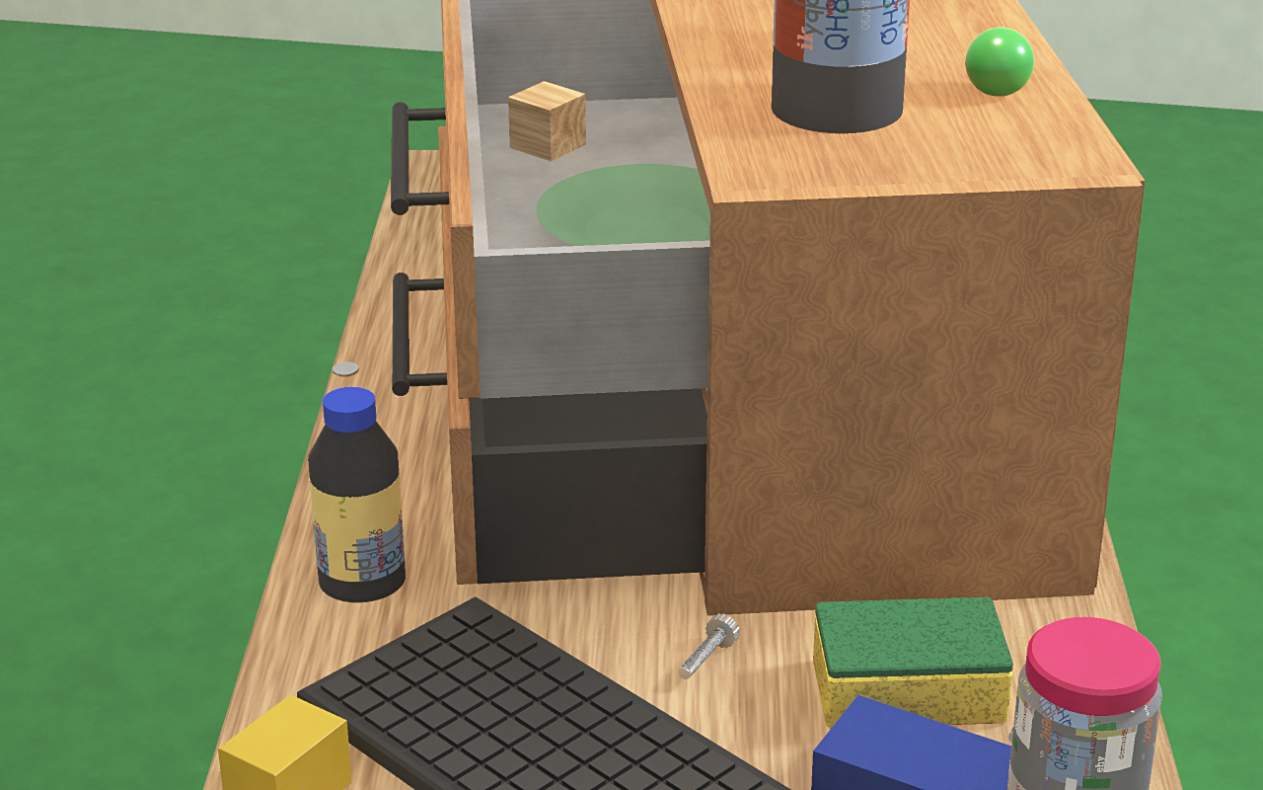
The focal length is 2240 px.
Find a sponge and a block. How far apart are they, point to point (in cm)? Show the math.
Sponge: at (914, 658), depth ≈ 120.2 cm
Block: at (288, 750), depth ≈ 113.3 cm
Gap in the image plane ≈ 32.8 cm
Depth gap = 120.2 - 113.3 = 6.9 cm
Total distance = √(gap in the image plane² + depth gap²) = √(32.8² + 6.9²) = 33.5 cm
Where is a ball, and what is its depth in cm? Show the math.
Location: (1000, 61)
Opposite edges: (975, 86), (1024, 37)
Apparent span = √((1024 - 975)² + (86 - 37)²) = 69 px
Physical span ≈ 3.9 cm
Distance from the camera = focal length × physical span / apparent span = 2240 × 3.9 / 69 = 126.6 cm
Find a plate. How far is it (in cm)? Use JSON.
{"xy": [628, 205], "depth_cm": 145.7}
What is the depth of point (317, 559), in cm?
132.6
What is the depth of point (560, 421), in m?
1.471
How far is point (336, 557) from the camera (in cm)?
130.7
